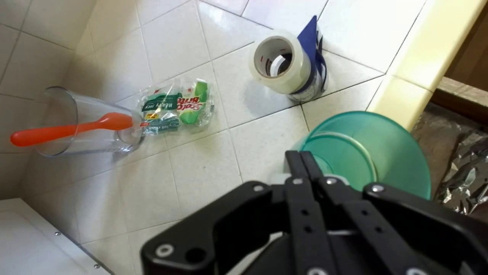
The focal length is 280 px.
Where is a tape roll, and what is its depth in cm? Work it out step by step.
Location: (273, 59)
Opposite edges: (263, 37), (295, 91)
Size in pixels = √((295 - 263)² + (91 - 37)²) = 63 px
True size ≈ 6.8 cm
Depth = focal length × true size / size in pixels = 280 × 6.8 / 63 = 30.2 cm
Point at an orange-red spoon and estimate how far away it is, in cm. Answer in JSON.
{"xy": [116, 121], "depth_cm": 41.2}
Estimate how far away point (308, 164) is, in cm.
15.0
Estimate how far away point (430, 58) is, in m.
0.321
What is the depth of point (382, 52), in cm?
34.4
